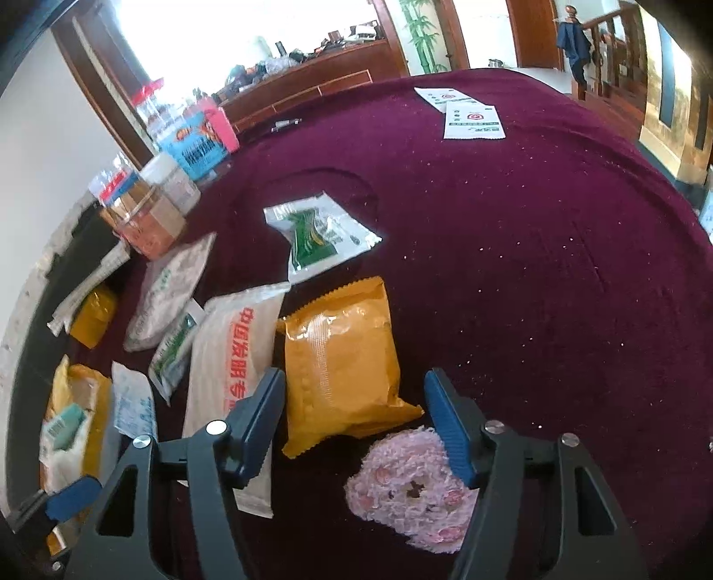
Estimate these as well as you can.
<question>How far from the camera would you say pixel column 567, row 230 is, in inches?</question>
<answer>About 5.5 in</answer>
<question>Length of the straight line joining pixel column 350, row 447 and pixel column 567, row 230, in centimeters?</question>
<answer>About 18.8 cm</answer>
